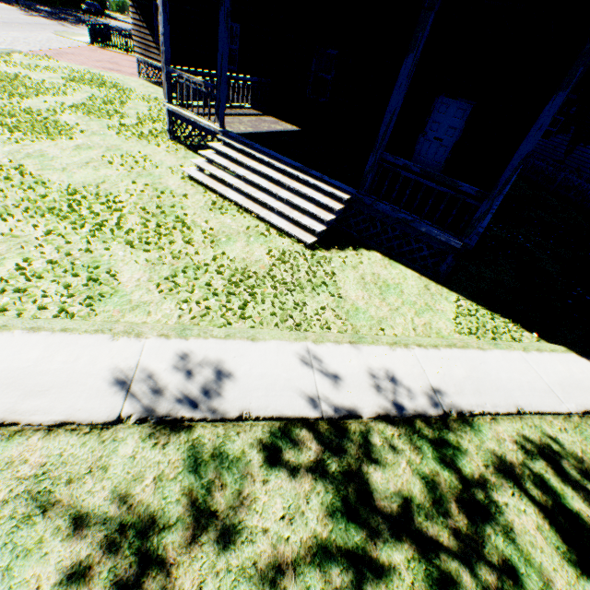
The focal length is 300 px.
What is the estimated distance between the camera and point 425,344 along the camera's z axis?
4.96 metres

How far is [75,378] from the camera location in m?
3.31

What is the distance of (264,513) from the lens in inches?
107

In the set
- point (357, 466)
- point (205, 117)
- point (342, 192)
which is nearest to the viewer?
point (357, 466)

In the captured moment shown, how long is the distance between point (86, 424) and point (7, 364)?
1.23 m

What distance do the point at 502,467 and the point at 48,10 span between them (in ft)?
202

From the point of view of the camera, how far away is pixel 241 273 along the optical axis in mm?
5441

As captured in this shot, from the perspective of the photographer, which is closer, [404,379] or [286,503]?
[286,503]

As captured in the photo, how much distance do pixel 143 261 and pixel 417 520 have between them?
17.4 ft

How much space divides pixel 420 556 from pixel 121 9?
101 meters

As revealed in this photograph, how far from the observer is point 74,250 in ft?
16.5

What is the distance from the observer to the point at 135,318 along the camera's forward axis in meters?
4.23

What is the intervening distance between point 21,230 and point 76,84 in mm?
12844

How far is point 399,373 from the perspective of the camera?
4367mm

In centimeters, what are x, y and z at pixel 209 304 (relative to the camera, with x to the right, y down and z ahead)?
(-137, 16, 474)

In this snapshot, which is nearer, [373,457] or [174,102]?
[373,457]

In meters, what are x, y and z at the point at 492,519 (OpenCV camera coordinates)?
(2.09, 2.37, 3.12)

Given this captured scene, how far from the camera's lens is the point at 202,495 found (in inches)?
108

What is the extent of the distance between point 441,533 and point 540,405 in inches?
113

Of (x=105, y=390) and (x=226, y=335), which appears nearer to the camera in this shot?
(x=105, y=390)

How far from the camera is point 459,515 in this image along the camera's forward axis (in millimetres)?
3074

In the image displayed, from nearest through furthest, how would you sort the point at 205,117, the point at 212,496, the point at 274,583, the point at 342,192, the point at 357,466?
the point at 274,583
the point at 212,496
the point at 357,466
the point at 342,192
the point at 205,117

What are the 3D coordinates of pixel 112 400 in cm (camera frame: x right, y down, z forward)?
(-198, 115, 321)
